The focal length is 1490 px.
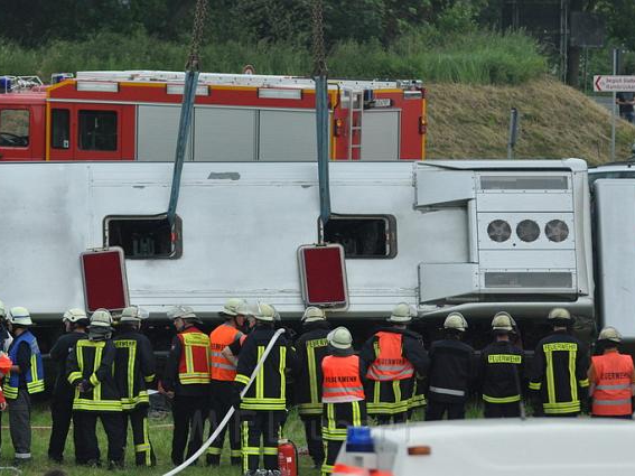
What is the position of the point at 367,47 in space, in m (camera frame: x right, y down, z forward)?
(1.48, -5.58, 43.67)

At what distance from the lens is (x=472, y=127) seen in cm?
3945

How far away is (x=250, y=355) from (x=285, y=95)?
9.33 metres

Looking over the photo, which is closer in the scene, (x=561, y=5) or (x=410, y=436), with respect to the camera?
(x=410, y=436)

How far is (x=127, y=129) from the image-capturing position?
22.7 meters

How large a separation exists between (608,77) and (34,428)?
35.2ft

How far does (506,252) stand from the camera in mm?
15975

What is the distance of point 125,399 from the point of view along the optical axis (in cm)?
1348

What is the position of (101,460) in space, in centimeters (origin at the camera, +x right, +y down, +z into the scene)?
(-200, 206, 1379)

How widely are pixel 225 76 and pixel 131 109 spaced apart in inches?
60.0

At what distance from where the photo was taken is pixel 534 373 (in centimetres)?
1347

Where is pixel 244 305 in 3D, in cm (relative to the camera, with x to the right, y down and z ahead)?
(-68, 63, 1394)

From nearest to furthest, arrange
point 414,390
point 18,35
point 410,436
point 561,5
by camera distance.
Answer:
1. point 410,436
2. point 414,390
3. point 18,35
4. point 561,5

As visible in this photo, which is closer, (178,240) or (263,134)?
(178,240)

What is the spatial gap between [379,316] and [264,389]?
3.15 meters

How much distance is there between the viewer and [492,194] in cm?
1608

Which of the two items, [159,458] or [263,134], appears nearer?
[159,458]

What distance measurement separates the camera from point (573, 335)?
47.5ft

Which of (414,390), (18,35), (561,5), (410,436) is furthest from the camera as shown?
(561,5)

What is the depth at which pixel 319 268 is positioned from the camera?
15985 millimetres

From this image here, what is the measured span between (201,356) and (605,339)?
370cm

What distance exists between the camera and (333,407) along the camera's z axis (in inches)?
501

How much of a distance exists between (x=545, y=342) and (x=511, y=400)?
24.2 inches
